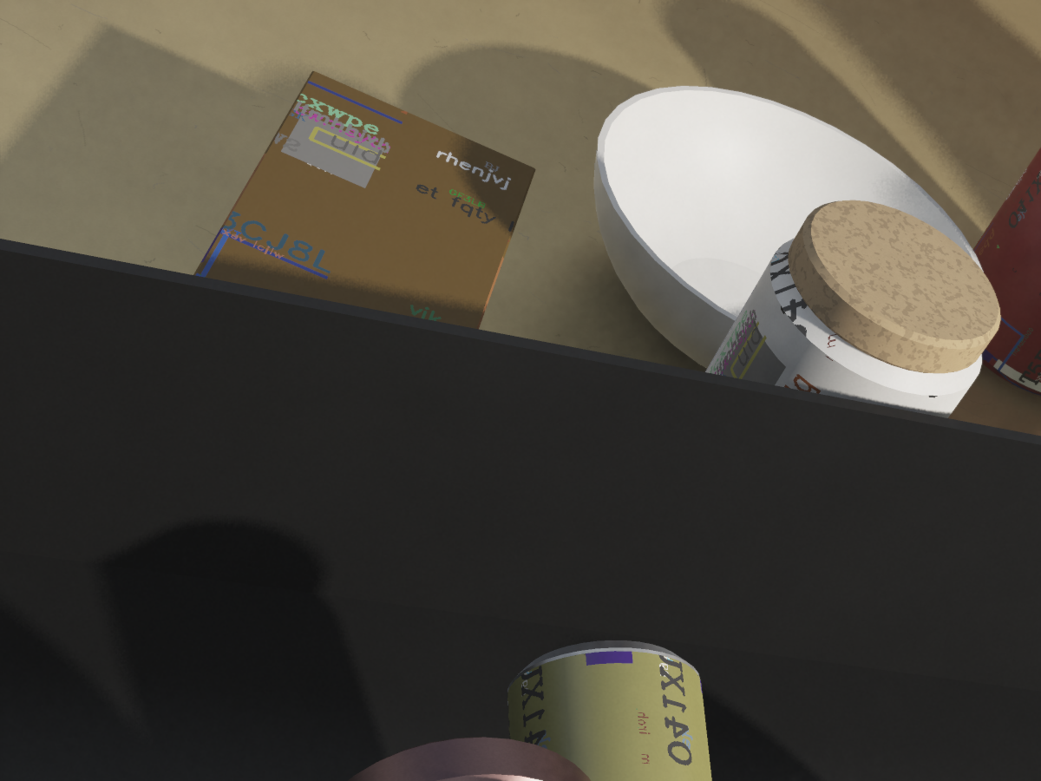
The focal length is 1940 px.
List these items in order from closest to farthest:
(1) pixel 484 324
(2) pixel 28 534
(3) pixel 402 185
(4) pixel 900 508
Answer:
1. (2) pixel 28 534
2. (4) pixel 900 508
3. (3) pixel 402 185
4. (1) pixel 484 324

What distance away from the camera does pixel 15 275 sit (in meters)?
0.518

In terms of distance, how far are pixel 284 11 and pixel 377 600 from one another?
34.8 centimetres

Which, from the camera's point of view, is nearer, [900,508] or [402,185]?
[900,508]

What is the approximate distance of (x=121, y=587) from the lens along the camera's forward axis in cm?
59.8

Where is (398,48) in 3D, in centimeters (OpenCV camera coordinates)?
(-5.6, -15.7, 89.1)

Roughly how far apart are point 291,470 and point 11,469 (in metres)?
0.082

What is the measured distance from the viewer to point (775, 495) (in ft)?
2.048

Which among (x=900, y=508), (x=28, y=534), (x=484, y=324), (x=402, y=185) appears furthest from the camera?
(x=484, y=324)

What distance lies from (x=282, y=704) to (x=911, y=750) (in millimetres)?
227

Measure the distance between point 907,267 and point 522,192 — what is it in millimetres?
159

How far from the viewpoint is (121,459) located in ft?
1.874

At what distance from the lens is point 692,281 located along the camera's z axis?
83.3cm

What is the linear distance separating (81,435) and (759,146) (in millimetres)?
403

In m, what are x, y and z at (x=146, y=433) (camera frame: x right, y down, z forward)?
(-0.109, 0.013, 0.565)

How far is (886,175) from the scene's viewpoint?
33.87 inches

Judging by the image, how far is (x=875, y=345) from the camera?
0.620m

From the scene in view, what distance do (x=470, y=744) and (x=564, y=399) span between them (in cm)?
16.4

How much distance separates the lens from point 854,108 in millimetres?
1012

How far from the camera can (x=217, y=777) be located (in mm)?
560

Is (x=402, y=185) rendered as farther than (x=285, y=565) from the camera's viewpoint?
Yes

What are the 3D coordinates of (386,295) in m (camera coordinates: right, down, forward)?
(-0.045, -0.032, 0.657)

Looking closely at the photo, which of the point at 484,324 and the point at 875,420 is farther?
the point at 484,324
